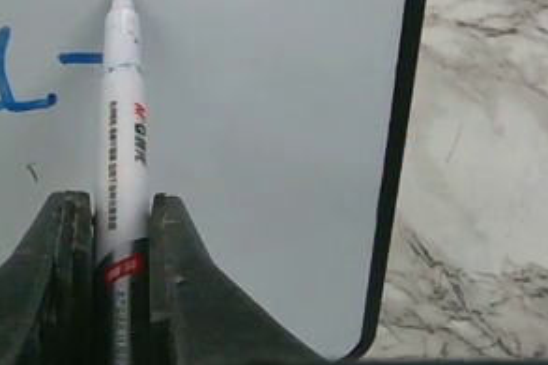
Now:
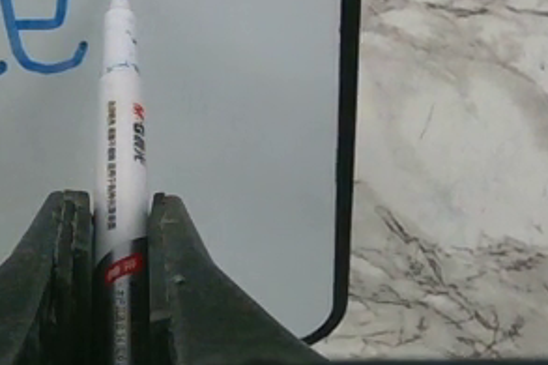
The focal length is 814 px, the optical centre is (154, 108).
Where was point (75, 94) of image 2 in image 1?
hidden
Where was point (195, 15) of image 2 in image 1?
[255, 53]
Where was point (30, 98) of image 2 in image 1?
[80, 132]
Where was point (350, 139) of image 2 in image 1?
[398, 177]
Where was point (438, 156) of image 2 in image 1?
[465, 179]
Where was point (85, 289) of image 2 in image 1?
on the gripper
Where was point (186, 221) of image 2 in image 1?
on the gripper
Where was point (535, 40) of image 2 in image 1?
out of view
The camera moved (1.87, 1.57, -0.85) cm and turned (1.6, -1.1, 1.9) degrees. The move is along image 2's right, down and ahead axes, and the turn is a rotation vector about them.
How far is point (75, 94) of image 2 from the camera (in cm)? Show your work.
In image 1: hidden, so can't triangulate
Depth: about 22.4 cm
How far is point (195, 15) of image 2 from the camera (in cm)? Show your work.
In image 1: (255, 53)
Lens distortion: small
Corrected for the turn = (255, 53) rotated by (-1.6, 1.1, -1.9) degrees = (269, 72)
Shift in x = 269 - 195 = 74 px
Pixels from centre = 269 - 154 = 115 px
Depth = (focal length * move right - pixels from centre * move ahead) / shift = (814 * 1.87 - 115 * (-0.85)) / 74 = (1522.18 - (-97.75)) / 74 = 1619.93 / 74 = 21.9 cm
